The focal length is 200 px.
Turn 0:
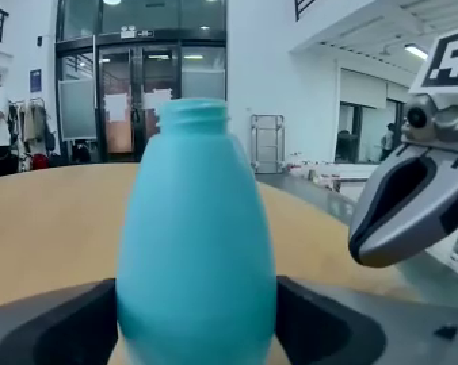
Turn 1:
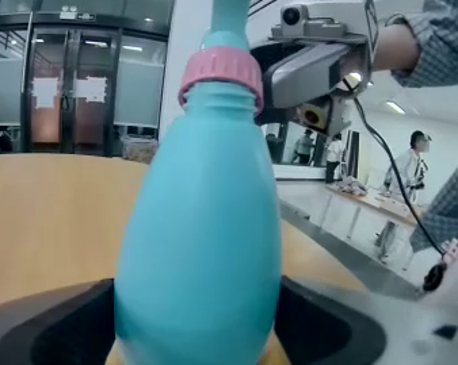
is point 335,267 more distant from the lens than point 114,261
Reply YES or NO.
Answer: YES
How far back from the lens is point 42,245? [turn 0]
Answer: About 18.3 centimeters
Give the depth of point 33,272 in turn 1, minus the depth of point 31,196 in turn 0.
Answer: -20.1 centimeters
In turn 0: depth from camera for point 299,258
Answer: About 22.4 centimeters
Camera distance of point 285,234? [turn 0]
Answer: About 27.9 centimeters
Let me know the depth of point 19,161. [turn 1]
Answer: About 39.0 centimeters
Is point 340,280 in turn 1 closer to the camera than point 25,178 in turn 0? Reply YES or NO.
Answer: YES
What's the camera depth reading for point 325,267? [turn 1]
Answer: About 24.2 centimeters
